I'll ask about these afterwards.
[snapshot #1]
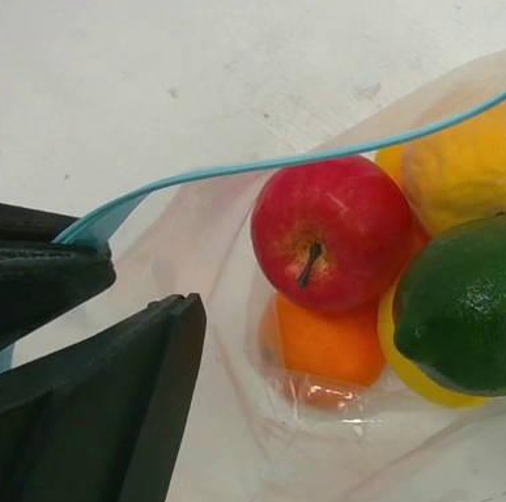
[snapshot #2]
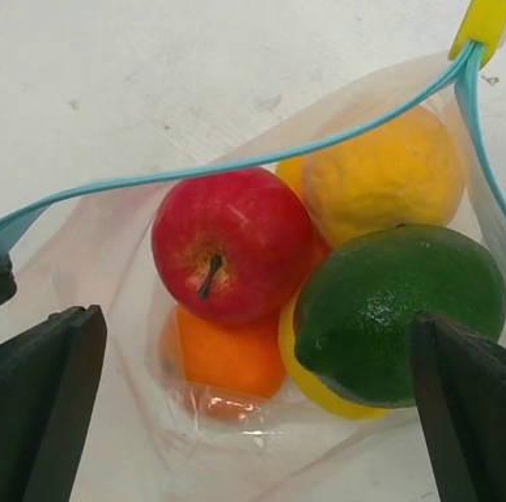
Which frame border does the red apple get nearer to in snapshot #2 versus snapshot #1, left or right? left
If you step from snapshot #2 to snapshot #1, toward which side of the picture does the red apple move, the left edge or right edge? right edge
